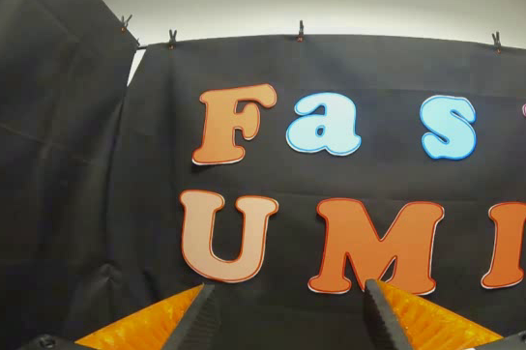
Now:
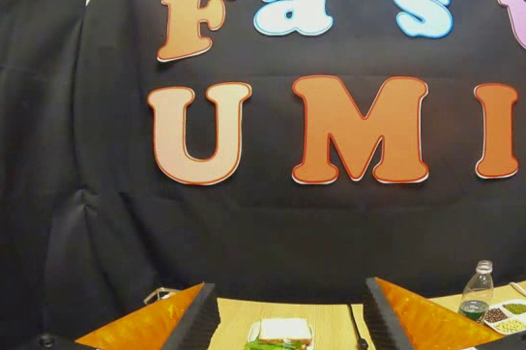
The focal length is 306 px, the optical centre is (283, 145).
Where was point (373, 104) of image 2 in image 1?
[391, 227]
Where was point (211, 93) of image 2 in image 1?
[240, 203]
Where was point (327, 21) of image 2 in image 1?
[355, 141]
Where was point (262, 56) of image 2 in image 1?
[291, 171]
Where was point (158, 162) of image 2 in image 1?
[184, 257]
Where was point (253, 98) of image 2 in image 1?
[279, 213]
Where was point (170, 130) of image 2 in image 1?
[199, 230]
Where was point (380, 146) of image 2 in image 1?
[393, 264]
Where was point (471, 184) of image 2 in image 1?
[475, 293]
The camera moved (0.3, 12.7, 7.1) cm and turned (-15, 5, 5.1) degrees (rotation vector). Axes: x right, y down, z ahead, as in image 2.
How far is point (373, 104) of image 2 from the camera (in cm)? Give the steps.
In image 1: (391, 227)
Lens distortion: too large to triangulate
Depth ≈ 72.8 cm
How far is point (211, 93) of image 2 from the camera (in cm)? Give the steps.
In image 1: (240, 203)
Lens distortion: too large to triangulate
Depth ≈ 79.0 cm
